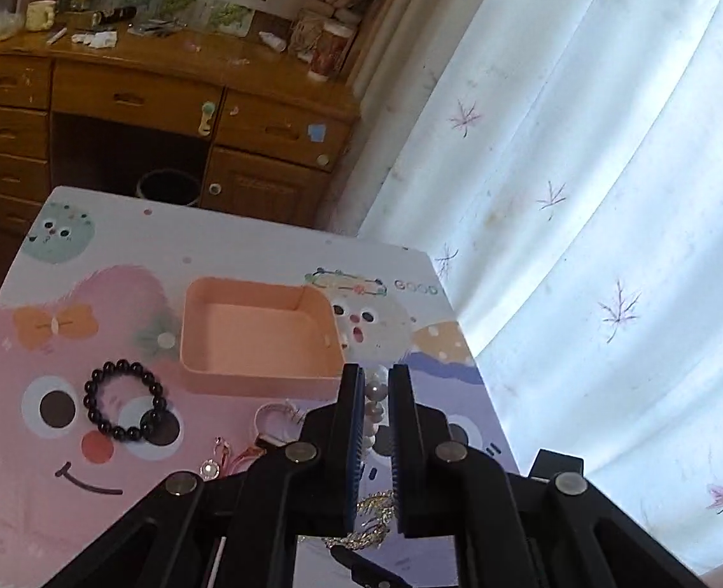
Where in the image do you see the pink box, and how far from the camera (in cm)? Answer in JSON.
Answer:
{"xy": [261, 336], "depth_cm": 47.1}

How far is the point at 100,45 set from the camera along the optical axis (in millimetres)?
687

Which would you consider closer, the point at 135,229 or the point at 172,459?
the point at 172,459

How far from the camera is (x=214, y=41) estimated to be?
0.989 metres

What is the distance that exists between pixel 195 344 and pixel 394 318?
0.980ft

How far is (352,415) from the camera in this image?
0.092 meters

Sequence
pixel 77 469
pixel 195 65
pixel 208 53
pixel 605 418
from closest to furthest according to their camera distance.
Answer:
pixel 77 469, pixel 605 418, pixel 195 65, pixel 208 53

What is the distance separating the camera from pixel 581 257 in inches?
15.99

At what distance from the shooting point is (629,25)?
32.8 cm

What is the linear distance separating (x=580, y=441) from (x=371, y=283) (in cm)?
39.3

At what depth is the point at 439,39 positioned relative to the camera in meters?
0.647

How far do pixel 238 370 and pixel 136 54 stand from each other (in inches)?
34.09

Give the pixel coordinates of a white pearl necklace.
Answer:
(375, 409)

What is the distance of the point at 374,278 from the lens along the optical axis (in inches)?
25.19

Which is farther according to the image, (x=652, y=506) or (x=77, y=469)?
(x=652, y=506)

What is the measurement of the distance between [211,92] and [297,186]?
36.3 cm

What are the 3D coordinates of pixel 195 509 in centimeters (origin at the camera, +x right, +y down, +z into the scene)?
(-3.0, 3.9, 5.8)

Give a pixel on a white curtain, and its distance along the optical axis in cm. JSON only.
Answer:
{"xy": [641, 186], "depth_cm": 32.4}

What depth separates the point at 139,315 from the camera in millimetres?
415

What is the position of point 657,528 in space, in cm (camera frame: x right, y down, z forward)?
(31.4, 26.4, 27.4)
